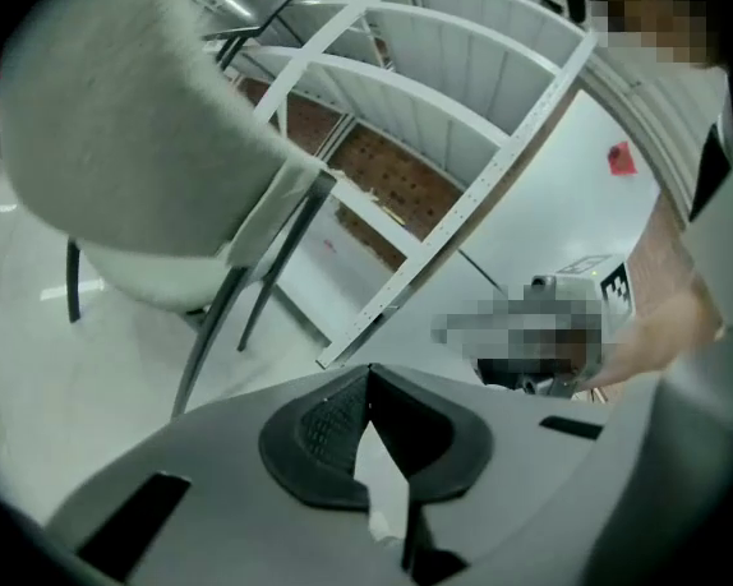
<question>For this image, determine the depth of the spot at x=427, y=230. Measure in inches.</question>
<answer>44.4 in.</answer>
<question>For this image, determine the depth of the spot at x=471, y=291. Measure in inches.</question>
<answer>21.7 in.</answer>
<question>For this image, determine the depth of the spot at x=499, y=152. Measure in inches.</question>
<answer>15.3 in.</answer>
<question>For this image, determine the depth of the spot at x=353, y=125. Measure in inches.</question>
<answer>41.4 in.</answer>
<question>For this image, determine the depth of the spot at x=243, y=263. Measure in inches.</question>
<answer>7.2 in.</answer>
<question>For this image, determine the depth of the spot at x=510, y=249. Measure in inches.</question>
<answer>19.1 in.</answer>
